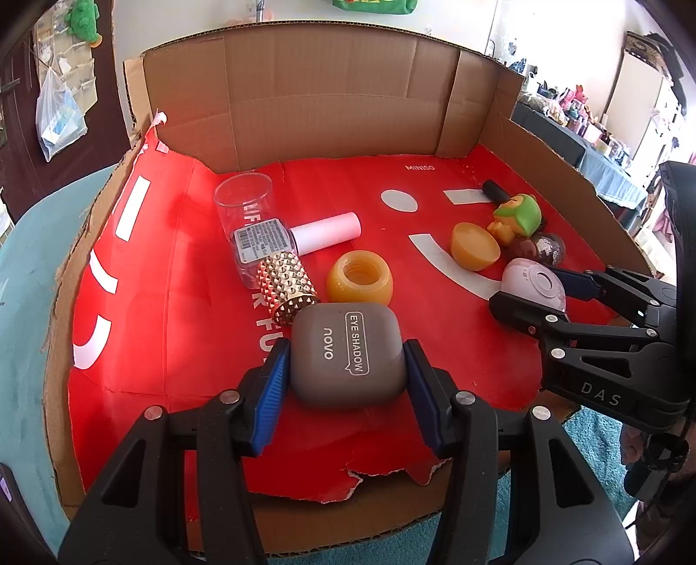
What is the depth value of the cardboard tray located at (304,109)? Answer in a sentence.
From where the picture was taken, the cardboard tray located at (304,109) is about 19.9 centimeters away.
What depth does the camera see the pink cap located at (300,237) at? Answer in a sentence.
Measured from the camera, the pink cap located at (300,237) is 15.0 centimeters away.
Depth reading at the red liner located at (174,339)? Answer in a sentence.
The distance between the lens and the red liner located at (174,339) is 10.9 centimeters.
